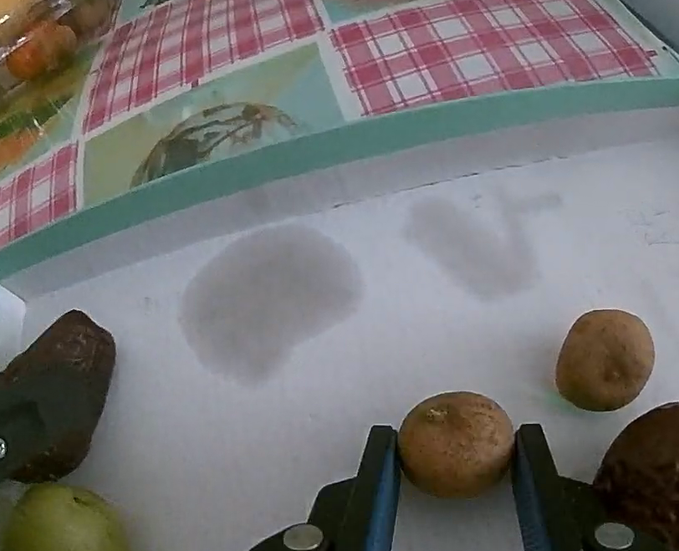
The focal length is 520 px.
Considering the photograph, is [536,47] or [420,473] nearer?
[420,473]

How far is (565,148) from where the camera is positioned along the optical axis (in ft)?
0.516

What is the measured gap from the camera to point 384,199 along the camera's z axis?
0.166m

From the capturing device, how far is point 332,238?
16.3cm

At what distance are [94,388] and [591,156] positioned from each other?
17.8 cm

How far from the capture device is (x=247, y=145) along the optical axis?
190mm

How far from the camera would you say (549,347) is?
13.0cm

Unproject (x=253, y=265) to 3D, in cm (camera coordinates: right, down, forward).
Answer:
(-2.8, -0.3, 16.4)

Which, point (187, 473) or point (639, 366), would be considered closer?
point (639, 366)

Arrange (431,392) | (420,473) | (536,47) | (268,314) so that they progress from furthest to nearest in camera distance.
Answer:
(536,47)
(268,314)
(431,392)
(420,473)

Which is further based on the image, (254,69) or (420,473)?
(254,69)

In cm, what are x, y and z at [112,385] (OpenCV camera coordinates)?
(-7.6, 3.4, 15.5)

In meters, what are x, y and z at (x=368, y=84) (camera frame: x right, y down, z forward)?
(0.009, -0.074, 0.191)

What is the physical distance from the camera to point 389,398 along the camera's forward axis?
0.134 metres

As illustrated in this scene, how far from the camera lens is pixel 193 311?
0.161 meters

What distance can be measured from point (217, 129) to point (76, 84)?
0.125 m

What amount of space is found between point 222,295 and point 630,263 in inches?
5.01

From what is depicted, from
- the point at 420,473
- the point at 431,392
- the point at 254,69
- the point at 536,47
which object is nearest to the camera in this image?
the point at 420,473

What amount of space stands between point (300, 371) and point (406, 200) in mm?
64

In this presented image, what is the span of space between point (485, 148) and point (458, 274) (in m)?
0.043

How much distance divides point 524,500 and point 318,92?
0.162 m

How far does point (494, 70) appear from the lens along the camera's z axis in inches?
7.13

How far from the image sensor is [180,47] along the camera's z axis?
234 millimetres
